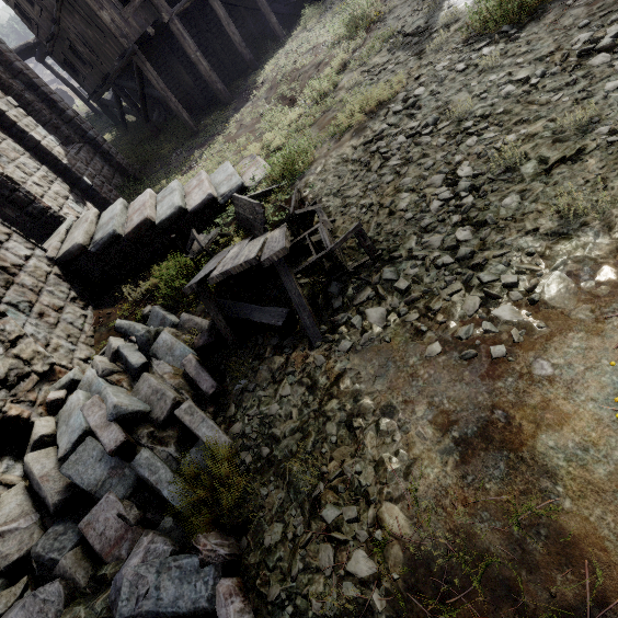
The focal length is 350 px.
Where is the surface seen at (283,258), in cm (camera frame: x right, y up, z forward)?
(-32, 64, 435)

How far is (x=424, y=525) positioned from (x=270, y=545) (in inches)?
55.1

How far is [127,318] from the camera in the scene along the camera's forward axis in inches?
293

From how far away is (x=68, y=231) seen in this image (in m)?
9.11

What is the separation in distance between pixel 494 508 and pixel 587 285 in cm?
192

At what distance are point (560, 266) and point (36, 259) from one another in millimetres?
9124

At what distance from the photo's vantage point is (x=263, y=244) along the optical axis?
5.05 m

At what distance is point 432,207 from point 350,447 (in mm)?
3049

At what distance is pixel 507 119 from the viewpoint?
463cm

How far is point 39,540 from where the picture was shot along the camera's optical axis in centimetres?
372

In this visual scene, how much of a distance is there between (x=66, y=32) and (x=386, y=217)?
2088cm

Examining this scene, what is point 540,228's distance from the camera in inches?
135

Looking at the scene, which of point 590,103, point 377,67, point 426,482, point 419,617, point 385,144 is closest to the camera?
point 419,617

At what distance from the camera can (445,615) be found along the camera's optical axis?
84.6 inches

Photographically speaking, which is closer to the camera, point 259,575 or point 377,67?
point 259,575

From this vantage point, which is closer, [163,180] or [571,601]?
[571,601]

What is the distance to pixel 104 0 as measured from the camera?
13485 mm

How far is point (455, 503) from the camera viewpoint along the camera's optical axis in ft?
8.40

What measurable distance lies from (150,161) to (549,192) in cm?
1820

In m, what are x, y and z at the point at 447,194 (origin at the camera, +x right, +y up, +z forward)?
(1.74, 1.45, 4.39)

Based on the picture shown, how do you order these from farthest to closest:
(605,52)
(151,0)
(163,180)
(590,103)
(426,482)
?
(151,0) → (163,180) → (605,52) → (590,103) → (426,482)

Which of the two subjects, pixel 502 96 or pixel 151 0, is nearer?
pixel 502 96

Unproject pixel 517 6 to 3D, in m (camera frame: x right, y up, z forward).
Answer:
(3.57, 5.20, 5.92)
